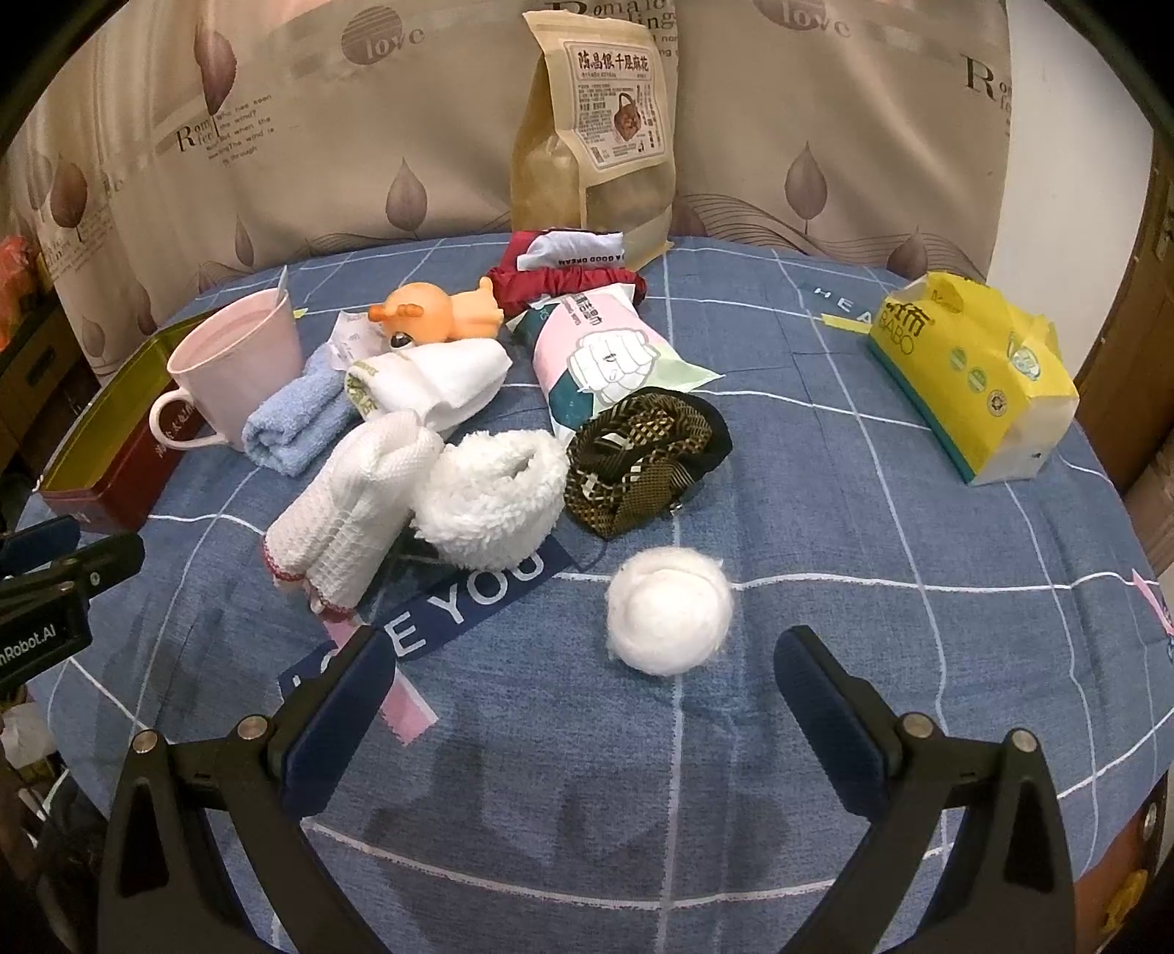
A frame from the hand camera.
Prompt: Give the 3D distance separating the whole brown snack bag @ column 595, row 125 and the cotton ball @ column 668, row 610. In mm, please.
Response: 333

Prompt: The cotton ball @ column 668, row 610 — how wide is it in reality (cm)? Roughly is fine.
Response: 4

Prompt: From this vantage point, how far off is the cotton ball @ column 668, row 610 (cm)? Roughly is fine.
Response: 14

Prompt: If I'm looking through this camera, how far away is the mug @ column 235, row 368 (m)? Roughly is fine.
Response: 0.19

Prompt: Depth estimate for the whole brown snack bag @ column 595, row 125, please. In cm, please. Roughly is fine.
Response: 25

